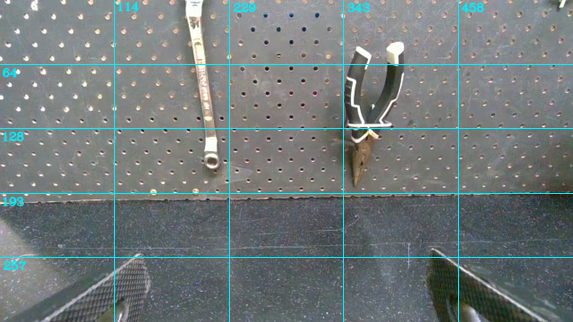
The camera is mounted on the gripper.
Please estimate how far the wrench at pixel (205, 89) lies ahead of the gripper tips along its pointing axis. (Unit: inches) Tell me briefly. 9.1 in or so.
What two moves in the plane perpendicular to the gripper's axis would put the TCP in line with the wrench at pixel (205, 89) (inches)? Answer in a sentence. Move the gripper 3.7 in to the left and 0.2 in up.
